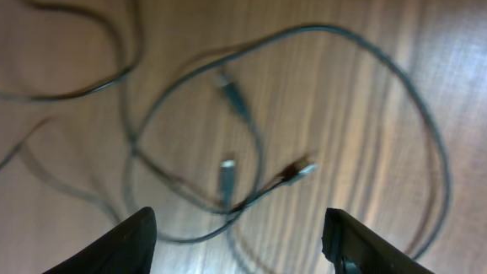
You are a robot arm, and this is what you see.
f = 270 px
Q: For alignment with the small plug at column 303, row 167, what lateral step should the arm take?
[A] 5.0 cm left
[B] 5.0 cm right
A: B
Q: Compute the distance along the gripper's forward axis from the finger tips to the small plug at column 303, row 167.
[A] 53.5 cm
[B] 12.6 cm
[C] 6.1 cm
[D] 26.0 cm
A: B
